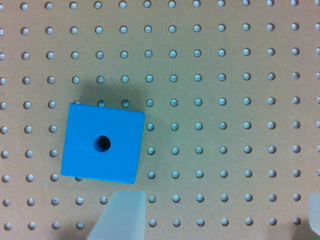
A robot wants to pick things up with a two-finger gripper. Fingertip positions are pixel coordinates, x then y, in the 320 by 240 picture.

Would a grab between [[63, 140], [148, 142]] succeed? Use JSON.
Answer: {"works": true}

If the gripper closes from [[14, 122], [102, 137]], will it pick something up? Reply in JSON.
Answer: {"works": false, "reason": "finger_hits_object"}

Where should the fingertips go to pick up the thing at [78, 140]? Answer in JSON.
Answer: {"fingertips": [[62, 135], [149, 146]]}

